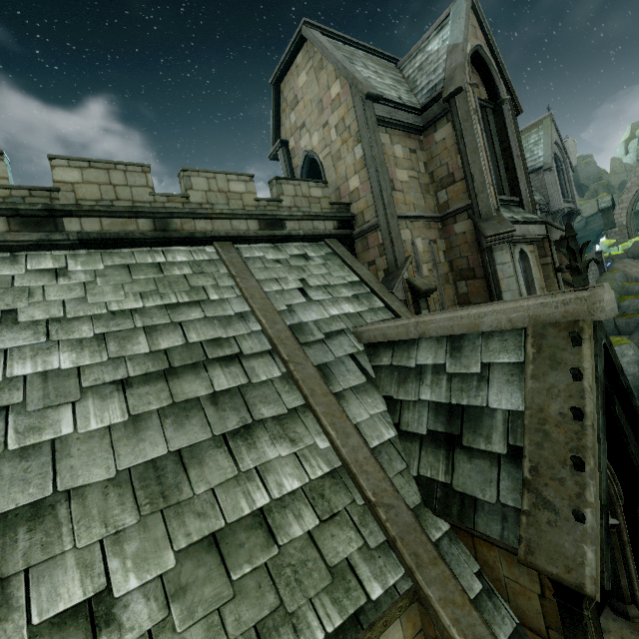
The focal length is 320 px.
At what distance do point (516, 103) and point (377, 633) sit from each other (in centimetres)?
1726

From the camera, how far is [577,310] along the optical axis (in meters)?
4.32

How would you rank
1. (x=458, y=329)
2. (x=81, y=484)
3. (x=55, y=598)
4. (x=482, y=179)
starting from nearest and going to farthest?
(x=55, y=598) → (x=81, y=484) → (x=458, y=329) → (x=482, y=179)

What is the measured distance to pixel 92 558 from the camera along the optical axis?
12.7ft

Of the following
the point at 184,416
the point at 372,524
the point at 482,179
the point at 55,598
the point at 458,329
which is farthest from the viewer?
the point at 482,179

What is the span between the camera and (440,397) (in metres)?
5.85

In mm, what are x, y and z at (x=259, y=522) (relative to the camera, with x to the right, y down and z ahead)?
(-876, 2946, 4633)

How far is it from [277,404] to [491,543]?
404 centimetres

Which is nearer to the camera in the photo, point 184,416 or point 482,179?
point 184,416

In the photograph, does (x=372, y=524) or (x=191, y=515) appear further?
(x=372, y=524)

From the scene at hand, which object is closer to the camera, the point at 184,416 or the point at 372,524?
the point at 372,524

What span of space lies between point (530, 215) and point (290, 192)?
9.41m

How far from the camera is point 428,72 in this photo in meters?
12.6

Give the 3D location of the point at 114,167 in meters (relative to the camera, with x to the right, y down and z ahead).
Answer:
(-5.33, -3.95, 8.30)

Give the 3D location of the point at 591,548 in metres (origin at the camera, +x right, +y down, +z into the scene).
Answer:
(3.00, 2.53, 3.53)

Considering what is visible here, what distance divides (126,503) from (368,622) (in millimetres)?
3577

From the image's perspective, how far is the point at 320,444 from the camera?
581 cm

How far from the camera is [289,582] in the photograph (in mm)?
4219

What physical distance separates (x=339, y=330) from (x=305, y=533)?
4691mm

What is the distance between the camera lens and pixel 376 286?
33.9ft

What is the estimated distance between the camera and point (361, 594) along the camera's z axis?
14.2ft

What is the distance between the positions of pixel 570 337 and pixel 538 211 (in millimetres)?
30189

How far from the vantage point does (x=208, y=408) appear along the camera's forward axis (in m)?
5.71
